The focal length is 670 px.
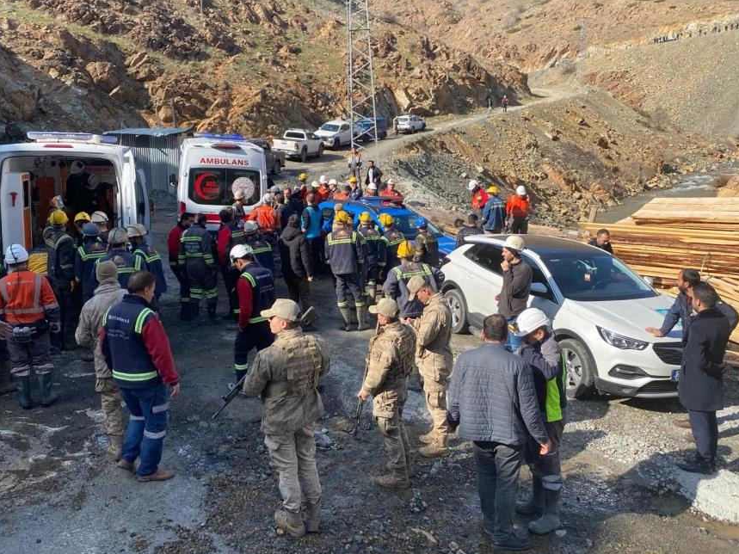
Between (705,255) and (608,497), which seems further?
(705,255)

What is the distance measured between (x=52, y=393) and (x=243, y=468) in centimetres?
257

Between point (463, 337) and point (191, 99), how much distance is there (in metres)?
26.8

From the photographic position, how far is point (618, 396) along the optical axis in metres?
7.30

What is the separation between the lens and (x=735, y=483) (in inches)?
231

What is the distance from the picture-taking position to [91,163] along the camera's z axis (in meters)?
12.3

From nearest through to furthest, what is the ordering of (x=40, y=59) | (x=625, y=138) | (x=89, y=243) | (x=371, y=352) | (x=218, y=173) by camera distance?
(x=371, y=352) < (x=89, y=243) < (x=218, y=173) < (x=40, y=59) < (x=625, y=138)

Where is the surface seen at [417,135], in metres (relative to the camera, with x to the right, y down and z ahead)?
(2.46, -7.27, 34.32)

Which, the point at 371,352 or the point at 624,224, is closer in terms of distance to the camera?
the point at 371,352

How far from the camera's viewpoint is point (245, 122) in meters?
32.3

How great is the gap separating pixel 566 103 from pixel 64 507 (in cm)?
4383

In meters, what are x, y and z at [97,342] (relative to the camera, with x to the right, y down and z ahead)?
(-2.28, 0.55, 5.54)

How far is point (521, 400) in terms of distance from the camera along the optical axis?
14.6 feet

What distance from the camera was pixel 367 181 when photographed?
61.5 feet

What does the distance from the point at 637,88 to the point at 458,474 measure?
6276 centimetres

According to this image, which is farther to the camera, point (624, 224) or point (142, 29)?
point (142, 29)

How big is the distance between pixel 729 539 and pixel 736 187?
24348mm

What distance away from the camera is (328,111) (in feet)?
124

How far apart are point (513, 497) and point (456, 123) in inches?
1372

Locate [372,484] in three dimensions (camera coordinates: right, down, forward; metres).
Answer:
(0.03, 1.68, 5.46)

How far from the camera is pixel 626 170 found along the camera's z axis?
1503 inches

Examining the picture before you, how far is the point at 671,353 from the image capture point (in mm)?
7042

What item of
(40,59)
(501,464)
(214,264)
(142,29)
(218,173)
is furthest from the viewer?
(142,29)
